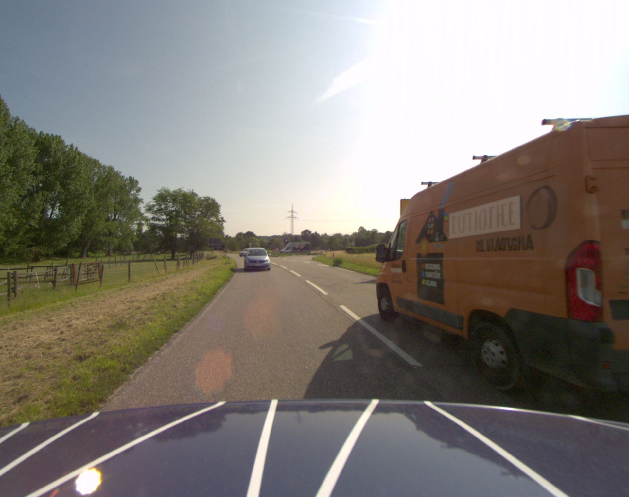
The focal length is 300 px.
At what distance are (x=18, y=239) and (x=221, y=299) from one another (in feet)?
238

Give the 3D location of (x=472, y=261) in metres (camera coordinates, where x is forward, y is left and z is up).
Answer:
(3.61, -1.72, -0.15)

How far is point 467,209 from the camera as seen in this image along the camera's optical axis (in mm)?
3806

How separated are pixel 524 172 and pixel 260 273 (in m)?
16.8

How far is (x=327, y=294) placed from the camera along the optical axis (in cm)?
1054

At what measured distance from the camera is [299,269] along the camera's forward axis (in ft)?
70.7

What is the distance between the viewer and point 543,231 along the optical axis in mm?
2758

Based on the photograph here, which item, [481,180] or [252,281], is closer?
[481,180]

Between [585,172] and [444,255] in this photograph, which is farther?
[444,255]

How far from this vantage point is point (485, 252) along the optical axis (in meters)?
3.36

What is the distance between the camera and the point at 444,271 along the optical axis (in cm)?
415

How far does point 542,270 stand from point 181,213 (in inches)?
3104

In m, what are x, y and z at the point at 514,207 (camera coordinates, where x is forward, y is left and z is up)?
(3.08, -1.82, 0.38)

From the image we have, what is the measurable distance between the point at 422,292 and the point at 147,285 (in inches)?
589

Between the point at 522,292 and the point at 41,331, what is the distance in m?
8.99

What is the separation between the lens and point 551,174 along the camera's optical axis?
278cm

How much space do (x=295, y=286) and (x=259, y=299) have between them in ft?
10.0

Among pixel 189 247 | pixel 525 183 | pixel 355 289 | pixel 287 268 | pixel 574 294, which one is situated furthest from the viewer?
pixel 189 247

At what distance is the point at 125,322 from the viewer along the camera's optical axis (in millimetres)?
6400

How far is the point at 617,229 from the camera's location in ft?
7.31

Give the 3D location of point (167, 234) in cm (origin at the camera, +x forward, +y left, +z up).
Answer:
(6448, 3425, 316)

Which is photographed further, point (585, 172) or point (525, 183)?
point (525, 183)

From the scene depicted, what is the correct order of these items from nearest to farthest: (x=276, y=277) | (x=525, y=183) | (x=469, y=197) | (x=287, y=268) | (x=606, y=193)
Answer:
(x=606, y=193) → (x=525, y=183) → (x=469, y=197) → (x=276, y=277) → (x=287, y=268)
